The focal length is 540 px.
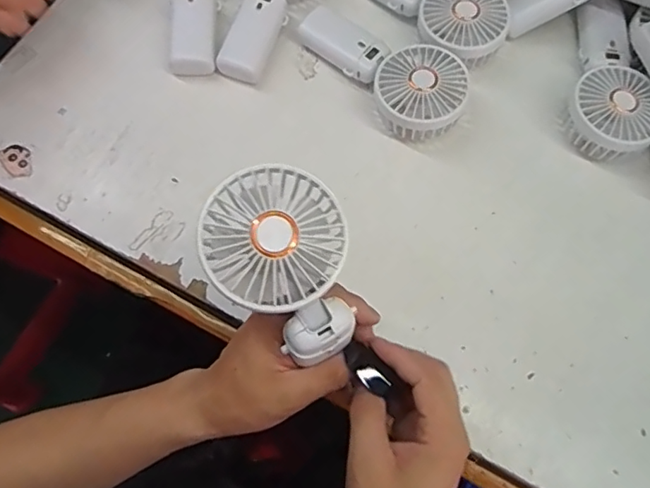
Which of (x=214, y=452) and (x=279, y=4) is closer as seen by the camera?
(x=279, y=4)

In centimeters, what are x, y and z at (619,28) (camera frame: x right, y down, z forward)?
(29.3, -21.4, 52.6)

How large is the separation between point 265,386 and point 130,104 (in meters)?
0.34

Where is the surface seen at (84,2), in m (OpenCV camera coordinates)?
(-0.252, -0.253, 0.579)

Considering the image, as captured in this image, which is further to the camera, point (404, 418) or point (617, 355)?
point (617, 355)

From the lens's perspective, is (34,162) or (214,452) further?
(214,452)

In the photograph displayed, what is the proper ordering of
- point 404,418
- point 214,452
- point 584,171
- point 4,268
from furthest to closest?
point 4,268 → point 214,452 → point 584,171 → point 404,418

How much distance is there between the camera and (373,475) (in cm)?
31.6

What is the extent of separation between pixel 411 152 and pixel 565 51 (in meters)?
0.20

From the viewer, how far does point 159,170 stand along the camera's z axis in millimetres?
517

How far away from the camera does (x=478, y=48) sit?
0.51m

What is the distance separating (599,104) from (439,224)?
0.606 feet

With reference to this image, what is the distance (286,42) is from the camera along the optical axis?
56.1 centimetres

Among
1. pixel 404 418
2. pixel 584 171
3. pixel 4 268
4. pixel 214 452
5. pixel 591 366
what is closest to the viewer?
pixel 404 418

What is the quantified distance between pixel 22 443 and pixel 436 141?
42.2 cm

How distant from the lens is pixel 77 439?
37.9cm

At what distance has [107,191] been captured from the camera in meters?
0.51

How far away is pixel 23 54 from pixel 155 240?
0.25 m

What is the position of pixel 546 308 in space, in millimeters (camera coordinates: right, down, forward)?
(196, 57, 468)

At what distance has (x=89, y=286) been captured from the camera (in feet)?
3.73

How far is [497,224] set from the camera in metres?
0.49

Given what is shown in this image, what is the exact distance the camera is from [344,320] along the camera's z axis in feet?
1.05

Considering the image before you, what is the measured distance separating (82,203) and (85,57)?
16.1 cm
